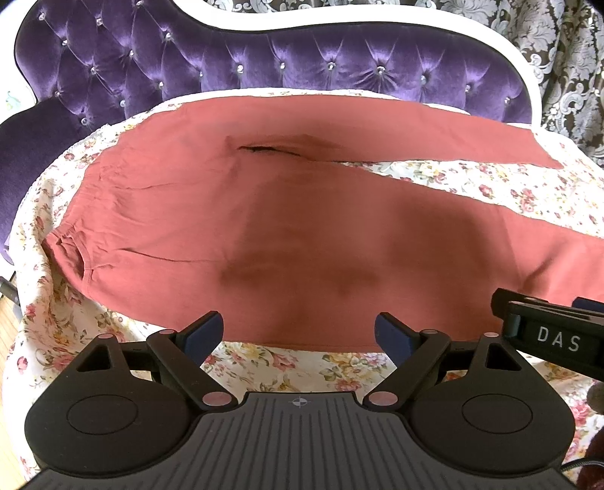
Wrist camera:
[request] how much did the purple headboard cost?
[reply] i can't tell its price from a photo.
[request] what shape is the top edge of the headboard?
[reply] a wavy, sweeping curve
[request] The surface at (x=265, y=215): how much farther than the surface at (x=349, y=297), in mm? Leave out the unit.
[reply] 41
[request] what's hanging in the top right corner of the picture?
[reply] a grey patterned curtain
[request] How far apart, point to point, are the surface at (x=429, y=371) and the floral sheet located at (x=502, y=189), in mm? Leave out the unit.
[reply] 365
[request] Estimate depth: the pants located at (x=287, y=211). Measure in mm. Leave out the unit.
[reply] 280
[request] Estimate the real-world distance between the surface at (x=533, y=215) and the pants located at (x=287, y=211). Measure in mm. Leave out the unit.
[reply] 333
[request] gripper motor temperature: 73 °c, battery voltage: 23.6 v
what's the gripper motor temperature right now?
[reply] the gripper motor is at 73 °c.
